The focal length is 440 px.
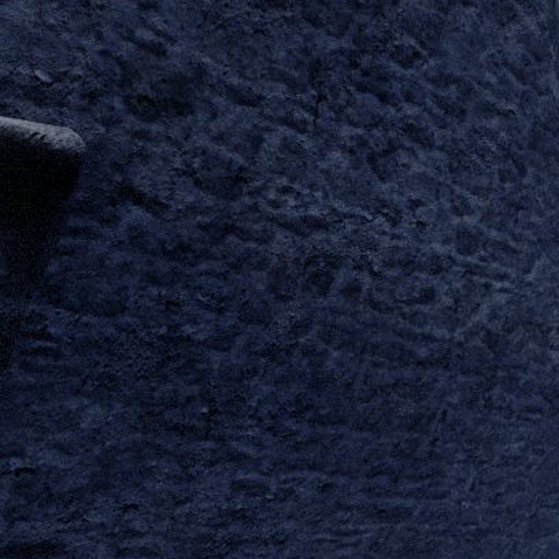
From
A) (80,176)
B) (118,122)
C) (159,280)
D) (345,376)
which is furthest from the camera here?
(345,376)

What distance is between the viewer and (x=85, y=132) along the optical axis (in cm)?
188

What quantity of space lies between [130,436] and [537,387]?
343cm

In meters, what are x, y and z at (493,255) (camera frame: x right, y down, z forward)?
(1.56, -0.19, 3.38)

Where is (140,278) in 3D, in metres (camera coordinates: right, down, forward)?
(-0.71, -0.01, 2.17)

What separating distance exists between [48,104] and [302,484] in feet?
8.76

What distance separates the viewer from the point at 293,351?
2.72m

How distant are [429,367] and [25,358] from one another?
265 cm

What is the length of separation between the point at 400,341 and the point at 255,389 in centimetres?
111

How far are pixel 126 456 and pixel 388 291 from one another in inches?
73.8

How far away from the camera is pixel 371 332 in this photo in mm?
2986

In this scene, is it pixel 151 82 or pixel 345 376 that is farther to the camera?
pixel 345 376

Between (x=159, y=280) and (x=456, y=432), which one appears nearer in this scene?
(x=159, y=280)

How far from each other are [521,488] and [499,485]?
32 centimetres

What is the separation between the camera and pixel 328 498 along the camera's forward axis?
3122 millimetres

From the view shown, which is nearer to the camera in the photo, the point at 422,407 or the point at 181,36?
the point at 181,36

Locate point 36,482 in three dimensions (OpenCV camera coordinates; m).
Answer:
(-1.22, 1.01, 2.14)

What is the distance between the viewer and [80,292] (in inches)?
80.2

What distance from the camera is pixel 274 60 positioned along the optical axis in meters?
2.24

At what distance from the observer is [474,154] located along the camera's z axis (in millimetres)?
3075

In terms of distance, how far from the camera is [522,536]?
172 inches

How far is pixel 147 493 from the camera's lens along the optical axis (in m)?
2.45

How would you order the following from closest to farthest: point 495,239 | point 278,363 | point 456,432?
point 278,363 → point 495,239 → point 456,432
